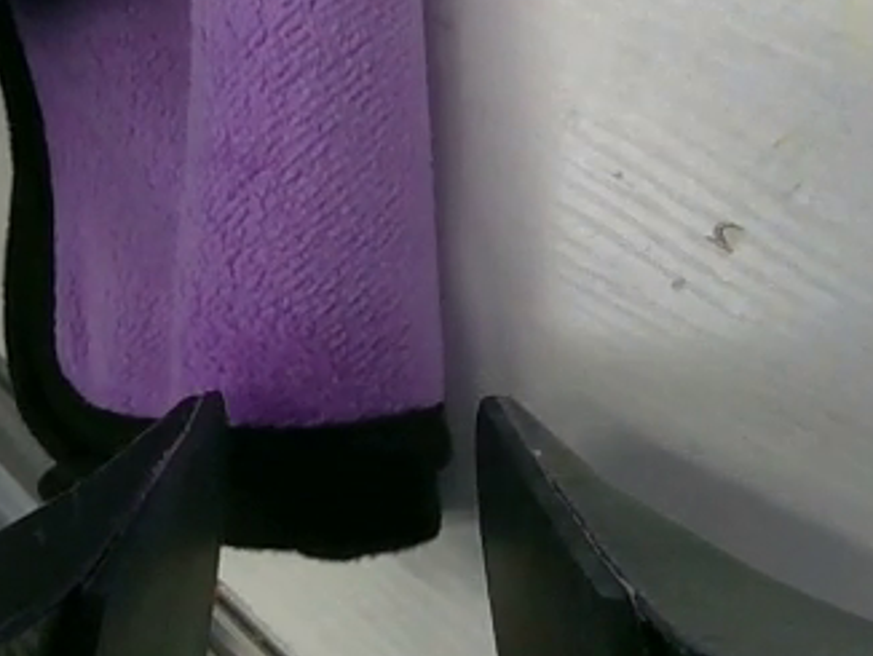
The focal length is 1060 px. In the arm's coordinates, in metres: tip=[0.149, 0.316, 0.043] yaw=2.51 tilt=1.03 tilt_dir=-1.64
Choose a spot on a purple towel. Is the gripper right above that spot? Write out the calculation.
Purple towel: at (226, 62)
Spot straight below the gripper: (430, 405)
Gap right in the picture ≈ -0.023 m
Gap up in the picture ≈ 0.052 m
Picture right, in the arm's axes = (cos(yaw), sin(yaw)) = (cos(2.51), sin(2.51)) = (-0.807, 0.590)
Picture up, in the arm's axes = (-sin(yaw), cos(yaw)) = (-0.590, -0.807)
Move = gap right · picture right + gap up · picture up = -0.023 · (-0.807, 0.590) + 0.052 · (-0.590, -0.807) = (-0.012, -0.056) m
New position = tip + move = (0.149, 0.316) + (-0.012, -0.056) = (0.137, 0.260) m
Distance to move = √((-0.012)² + (-0.056)²) = 0.057 m
Lined up (within 0.02 m)? 0.057 ≥ 0.02, so no
